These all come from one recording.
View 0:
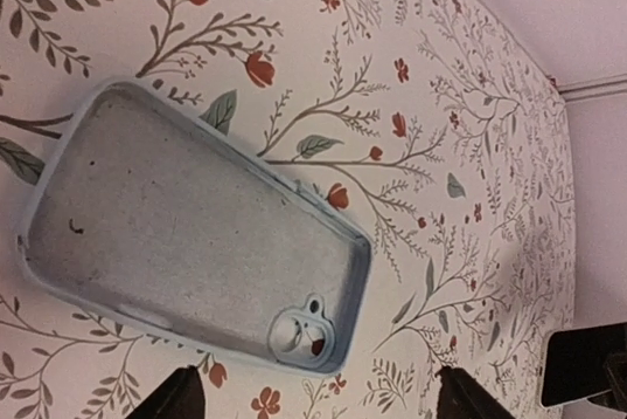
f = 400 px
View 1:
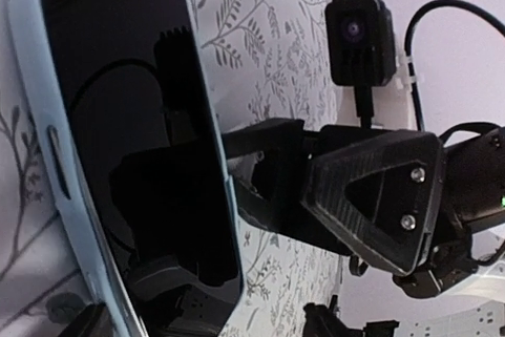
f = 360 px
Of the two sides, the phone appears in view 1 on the left.
